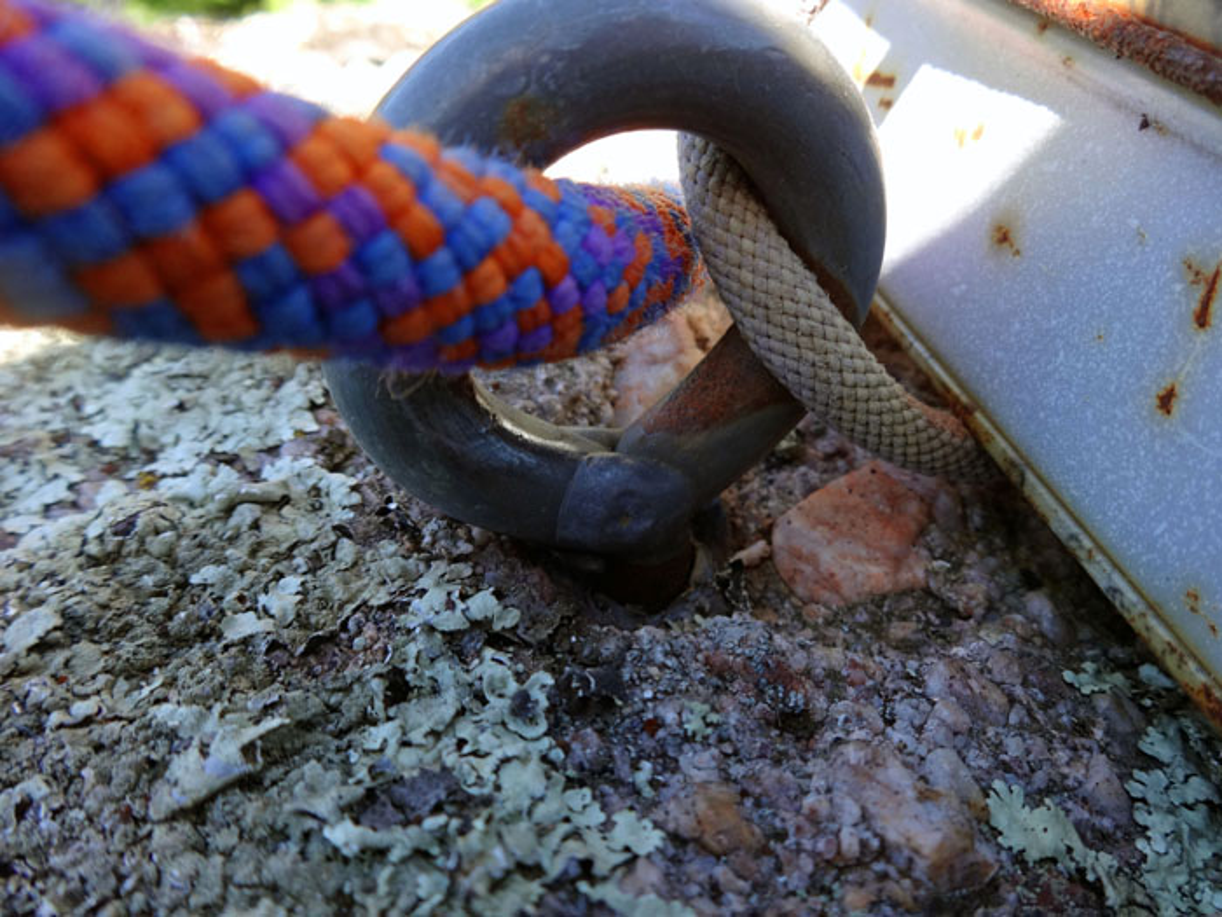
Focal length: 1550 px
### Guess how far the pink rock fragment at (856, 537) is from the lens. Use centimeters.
I'd say 23.4 cm.

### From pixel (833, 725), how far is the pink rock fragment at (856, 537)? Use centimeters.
Looks like 4.3 cm.

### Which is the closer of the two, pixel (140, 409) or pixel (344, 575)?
Pixel (344, 575), I think.

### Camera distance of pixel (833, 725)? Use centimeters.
Approximately 19.8 cm.

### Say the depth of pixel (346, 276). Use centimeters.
It's 14.8 cm away.

